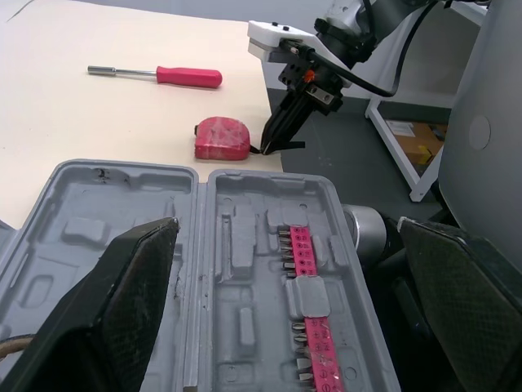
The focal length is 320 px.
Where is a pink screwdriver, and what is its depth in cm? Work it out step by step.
Location: (183, 77)
Opposite edges: (87, 69), (222, 79)
Size in pixels = √((222 − 87)² + (79 − 69)²) = 135 px
True size ≈ 17.4 cm
Depth = focal length × true size / size in pixels = 320 × 17.4 / 135 = 41.2 cm
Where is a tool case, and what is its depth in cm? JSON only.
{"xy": [225, 339], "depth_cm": 20.4}
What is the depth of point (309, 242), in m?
0.256
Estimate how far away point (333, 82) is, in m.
0.289
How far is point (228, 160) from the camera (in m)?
0.336
